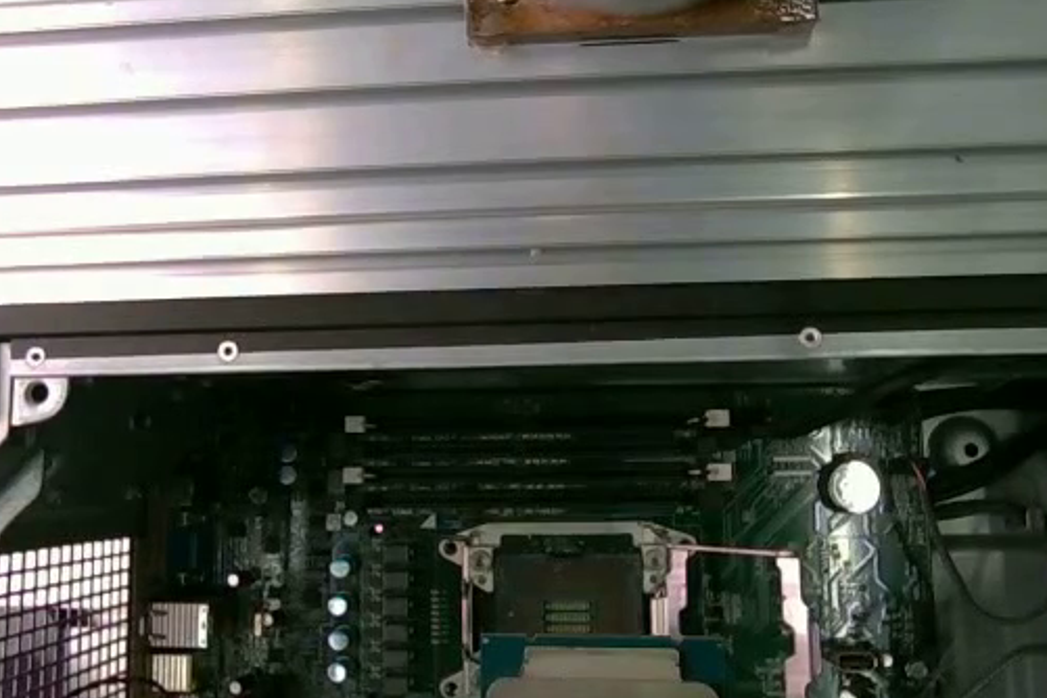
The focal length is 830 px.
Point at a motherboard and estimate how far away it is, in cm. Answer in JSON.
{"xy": [306, 586], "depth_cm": 33.9}
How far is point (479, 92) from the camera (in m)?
0.385
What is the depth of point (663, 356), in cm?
19.1
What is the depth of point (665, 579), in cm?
32.3
